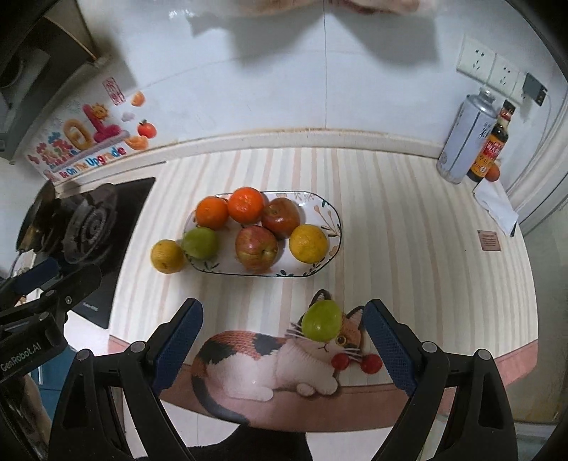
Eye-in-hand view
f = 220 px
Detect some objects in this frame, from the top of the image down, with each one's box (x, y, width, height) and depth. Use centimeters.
1. white oval plate: [184, 191, 158, 86], 38.2 cm
2. red apple: [261, 198, 39, 42], 32.8 cm
3. yellow orange fruit: [289, 224, 40, 40], 30.6 cm
4. red apple: [235, 226, 43, 46], 30.3 cm
5. green fruit: [181, 227, 38, 33], 33.0 cm
6. yellow orange fruit: [151, 239, 35, 35], 33.3 cm
7. green fruit: [302, 300, 41, 42], 26.8 cm
8. red apple: [331, 353, 19, 18], 26.9 cm
9. red apple: [360, 354, 23, 20], 27.1 cm

